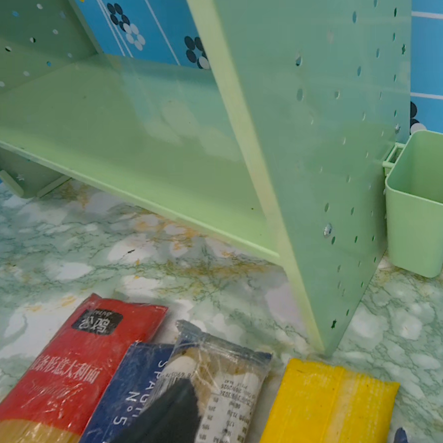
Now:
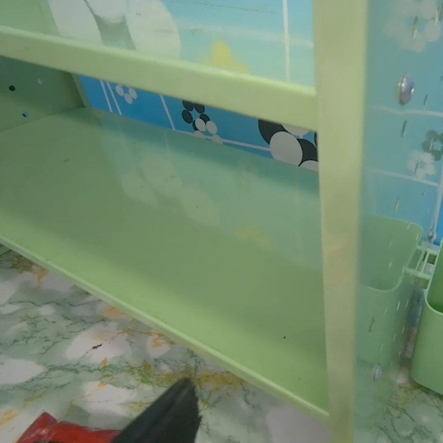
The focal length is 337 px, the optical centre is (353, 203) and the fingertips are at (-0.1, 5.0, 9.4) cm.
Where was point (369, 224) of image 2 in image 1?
[256, 74]
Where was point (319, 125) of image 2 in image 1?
out of view
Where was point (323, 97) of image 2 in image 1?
out of view
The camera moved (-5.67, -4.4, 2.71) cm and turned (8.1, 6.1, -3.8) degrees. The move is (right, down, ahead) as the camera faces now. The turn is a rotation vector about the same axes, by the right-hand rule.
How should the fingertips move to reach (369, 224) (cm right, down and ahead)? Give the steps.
In image 1: (256, 74)
Lens distortion: small
Without the rotation = (256, 74) rotated by (-8.1, -6.1, 3.8) degrees = (228, 116)
Disparity in x = 228 - 369 = -141 px
Pixels from centre = 228 - 353 = -125 px
Depth = (focal length * move right - pixels from centre * move ahead) / disparity = (337 * (-5.67) - (-125) * 2.71) / (-141) = (-1910.79 - (-338.75)) / (-141) = -1572.04 / (-141) = 11.1 cm
Right of the camera = (x - centre x) * depth / focal length = (369 - 353) * 11.1 / 337 = 0.5 cm
Down from the camera = (y - centre y) * depth / focal length = (224 - 203) * 11.1 / 337 = 0.7 cm
Offset = (right, down, depth) - fingertips = (0.5, 0.7, 11.1) - (-0.1, 5.0, 9.4) = (0.6, -4.3, 1.7) cm
Between the fingers? no
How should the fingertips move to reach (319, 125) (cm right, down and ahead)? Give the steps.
In image 1: out of view, so can't triangulate
Estimated depth: about 8.4 cm
Right of the camera: about -0.9 cm
Down from the camera: about -1.8 cm
Offset = (right, down, depth) - fingertips = (-0.9, -1.8, 8.4) - (-0.1, 5.0, 9.4) = (-0.8, -6.8, -1.0) cm
Between the fingers? no
